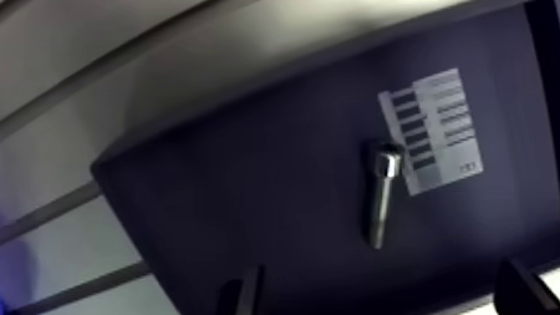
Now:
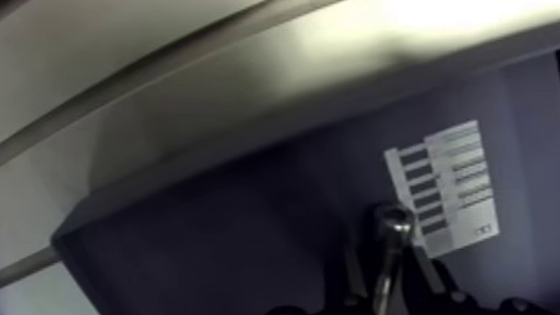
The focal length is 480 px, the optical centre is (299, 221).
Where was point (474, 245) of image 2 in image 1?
[460, 181]
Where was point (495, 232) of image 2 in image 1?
[479, 169]
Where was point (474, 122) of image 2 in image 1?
[456, 69]
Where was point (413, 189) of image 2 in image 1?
[404, 128]
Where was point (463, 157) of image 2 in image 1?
[447, 100]
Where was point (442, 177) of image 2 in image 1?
[429, 117]
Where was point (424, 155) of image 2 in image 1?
[413, 97]
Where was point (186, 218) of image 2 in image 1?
[207, 153]
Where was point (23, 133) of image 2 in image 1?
[65, 84]
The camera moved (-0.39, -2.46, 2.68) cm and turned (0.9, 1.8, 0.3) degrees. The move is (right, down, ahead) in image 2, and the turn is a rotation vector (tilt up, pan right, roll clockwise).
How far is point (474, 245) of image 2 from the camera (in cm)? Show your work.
Match in image 1: (460, 181)
Lens distortion: too large to triangulate
Depth by eye ≈ 18.3 cm
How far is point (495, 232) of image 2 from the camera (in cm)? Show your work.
Match in image 1: (479, 169)
Lens distortion: too large to triangulate
Depth by eye ≈ 18.0 cm
